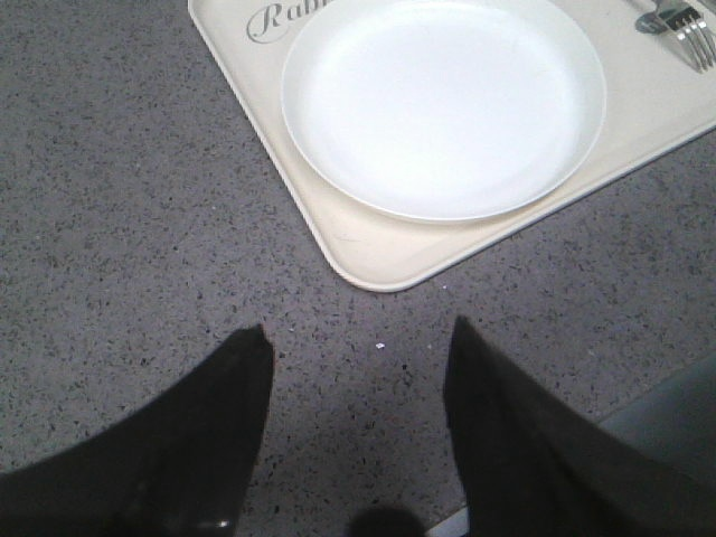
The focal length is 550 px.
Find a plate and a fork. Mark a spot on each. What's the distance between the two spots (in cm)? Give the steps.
Plate: at (441, 111), depth ~ 33.1 cm
Fork: at (695, 44), depth ~ 33.8 cm
Difference across the image ~ 16.2 cm
Depth difference = 33.8 - 33.1 = 0.7 cm
Total distance = sqrt(difference across the image**2 + depth difference**2) = sqrt(16.2**2 + 0.7**2) = 16.2 cm
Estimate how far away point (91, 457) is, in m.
0.072
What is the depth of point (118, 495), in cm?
6.4
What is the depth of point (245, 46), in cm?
36.5
